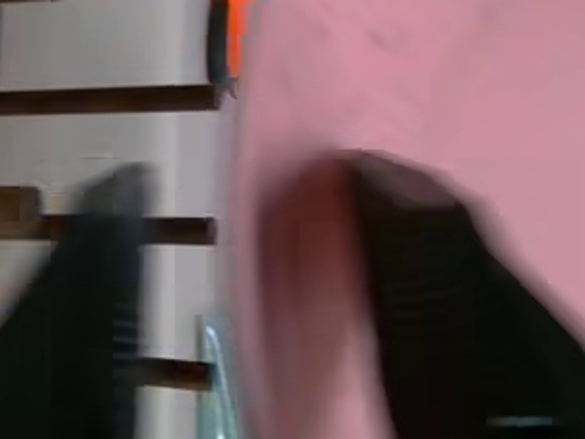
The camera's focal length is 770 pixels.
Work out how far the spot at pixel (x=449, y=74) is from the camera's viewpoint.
131 millimeters

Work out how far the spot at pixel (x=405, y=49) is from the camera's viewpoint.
123 millimeters

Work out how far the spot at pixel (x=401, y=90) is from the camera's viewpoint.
122 millimeters

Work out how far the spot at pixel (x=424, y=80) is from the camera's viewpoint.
127 millimeters

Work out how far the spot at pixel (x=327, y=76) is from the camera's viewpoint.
104 millimeters

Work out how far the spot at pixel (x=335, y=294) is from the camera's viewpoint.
95 millimeters

